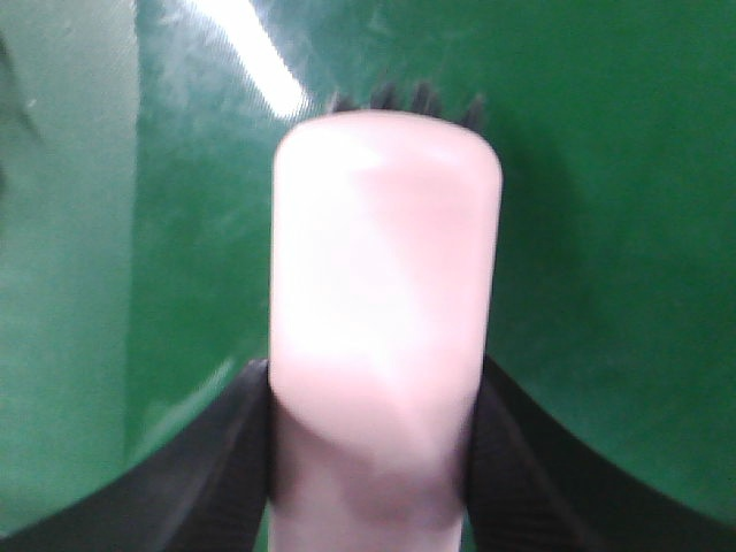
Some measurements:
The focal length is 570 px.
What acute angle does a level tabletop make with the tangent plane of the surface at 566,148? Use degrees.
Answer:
0 deg
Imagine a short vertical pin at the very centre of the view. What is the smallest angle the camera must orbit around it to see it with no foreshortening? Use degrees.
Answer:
70 deg
